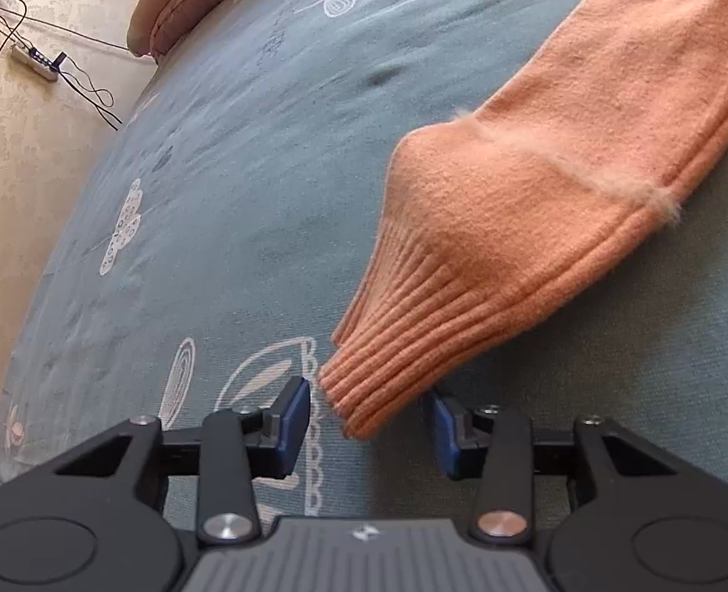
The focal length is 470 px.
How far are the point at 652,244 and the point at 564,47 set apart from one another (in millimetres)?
114

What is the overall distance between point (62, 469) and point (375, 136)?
23.9 centimetres

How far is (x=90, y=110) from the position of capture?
130.5cm

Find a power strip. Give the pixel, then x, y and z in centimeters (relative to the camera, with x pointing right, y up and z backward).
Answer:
(35, 60), at (-108.0, 75.9, -110.5)

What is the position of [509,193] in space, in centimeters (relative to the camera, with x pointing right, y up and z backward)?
(4.8, 3.3, -14.5)

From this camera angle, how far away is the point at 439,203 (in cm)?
15.1

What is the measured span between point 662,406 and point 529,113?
0.13 meters

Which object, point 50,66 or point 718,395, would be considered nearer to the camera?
point 718,395

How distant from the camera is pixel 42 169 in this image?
1150mm

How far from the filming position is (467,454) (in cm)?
9.7

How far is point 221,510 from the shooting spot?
0.213ft

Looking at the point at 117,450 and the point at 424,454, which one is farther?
the point at 424,454

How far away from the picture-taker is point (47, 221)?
1.16 meters

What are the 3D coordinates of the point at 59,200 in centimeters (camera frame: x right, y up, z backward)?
(-93.6, 28.5, -119.3)

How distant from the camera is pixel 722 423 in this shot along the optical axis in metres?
0.10

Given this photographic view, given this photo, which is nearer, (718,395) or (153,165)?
(718,395)

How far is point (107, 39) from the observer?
4.521 ft

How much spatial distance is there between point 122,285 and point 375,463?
1.116ft
